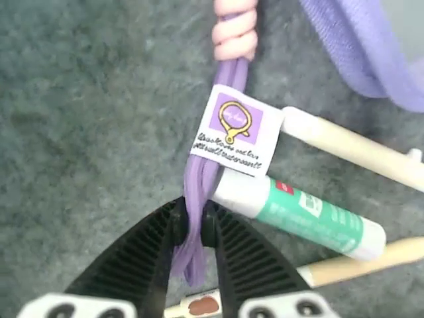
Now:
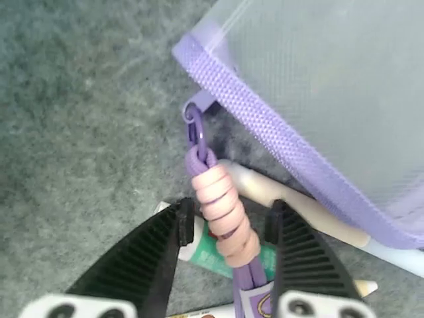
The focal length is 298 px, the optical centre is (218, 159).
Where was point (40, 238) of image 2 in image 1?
[101, 208]
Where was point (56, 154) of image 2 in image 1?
[117, 119]
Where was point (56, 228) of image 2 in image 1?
[117, 196]
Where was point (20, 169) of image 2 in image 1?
[82, 136]
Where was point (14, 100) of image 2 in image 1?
[77, 66]
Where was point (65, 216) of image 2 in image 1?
[126, 183]
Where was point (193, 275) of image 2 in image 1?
hidden
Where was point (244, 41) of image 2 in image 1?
out of view
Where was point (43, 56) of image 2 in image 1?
[105, 19]
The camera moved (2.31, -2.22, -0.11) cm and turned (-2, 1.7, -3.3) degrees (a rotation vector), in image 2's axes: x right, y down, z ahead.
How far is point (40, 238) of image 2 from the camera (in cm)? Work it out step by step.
Match in image 1: (101, 208)
Lens distortion: small
Without the rotation = (101, 208) rotated by (2, -1.7, 3.3) degrees = (89, 191)
Shift in x = 89 − 40 = 49 px
Pixels from centre = 89 − 218 = -129 px
Depth = (focal length × move right − pixels from centre × move ahead) / shift = (298 × 2.31 − (-129) × (-0.11)) / 49 = (688.38 − 14.19) / 49 = 674.19 / 49 = 13.8 cm
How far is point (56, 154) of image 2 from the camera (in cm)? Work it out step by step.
Match in image 1: (117, 119)
Lens distortion: small
Without the rotation = (117, 119) rotated by (2, -1.7, 3.3) degrees = (109, 102)
Shift in x = 109 − 56 = 53 px
Pixels from centre = 109 − 218 = -109 px
Depth = (focal length × move right − pixels from centre × move ahead) / shift = (298 × 2.31 − (-109) × (-0.11)) / 53 = (688.38 − 11.99) / 53 = 676.39 / 53 = 12.8 cm
